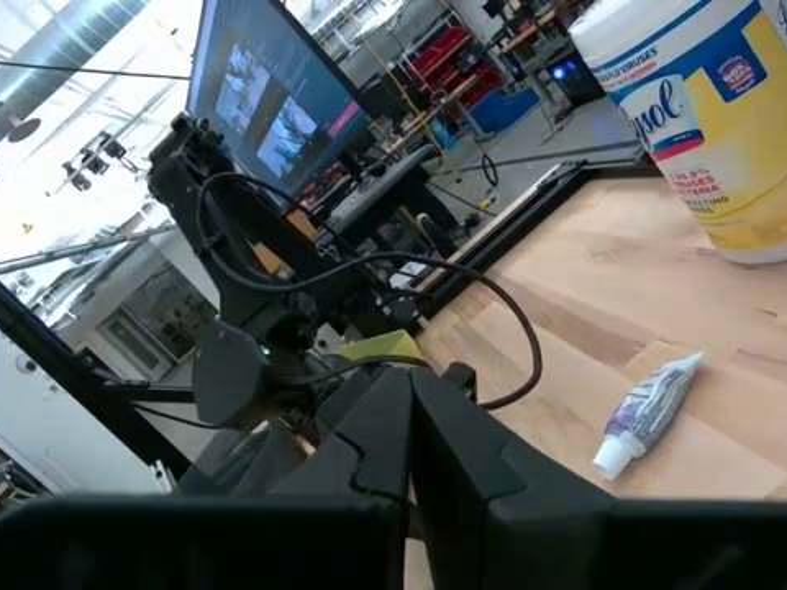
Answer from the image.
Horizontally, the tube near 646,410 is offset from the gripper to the right.
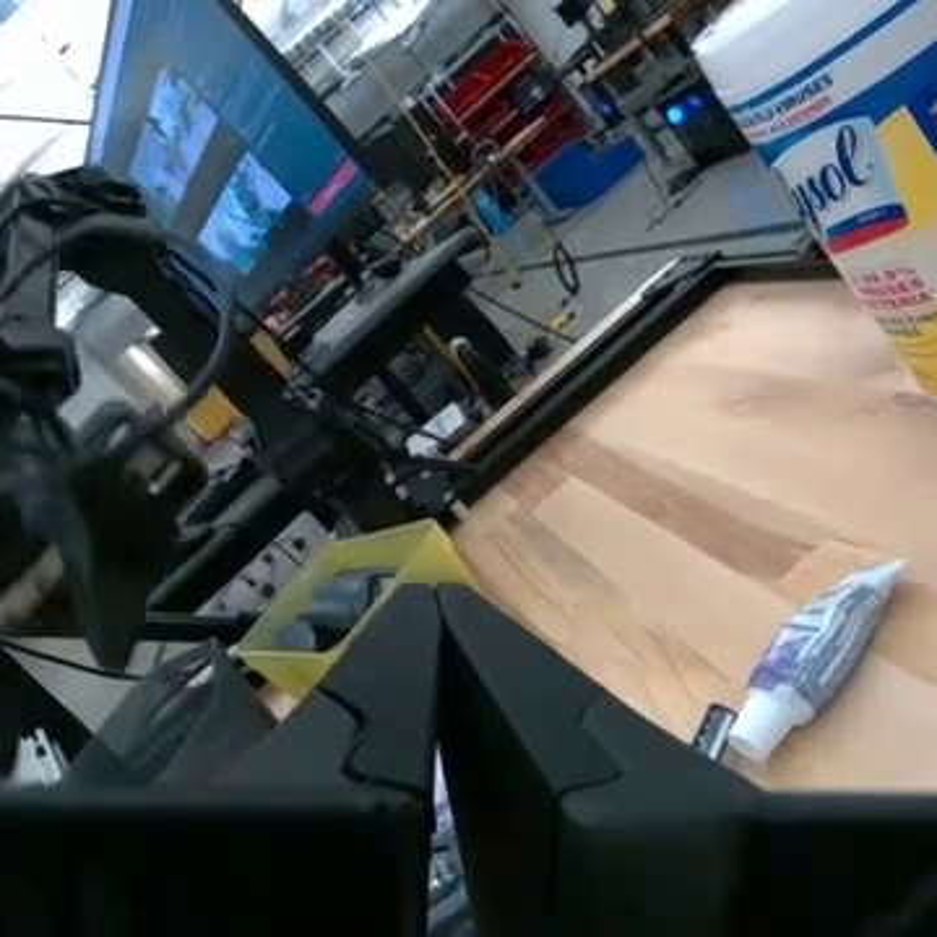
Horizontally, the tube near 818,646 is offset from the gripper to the right.
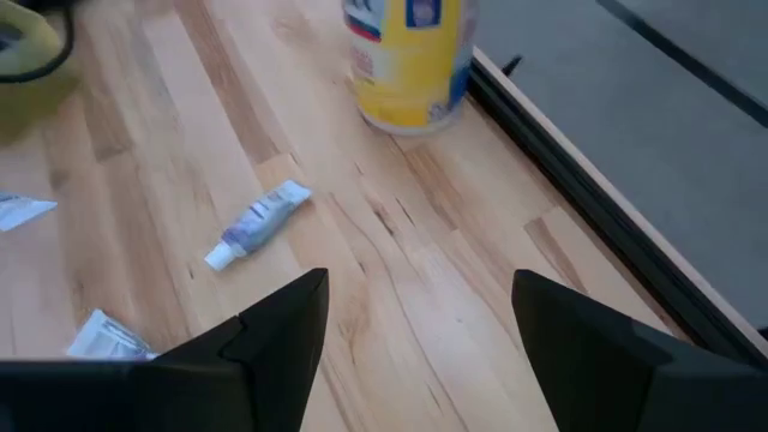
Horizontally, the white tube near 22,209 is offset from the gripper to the left.
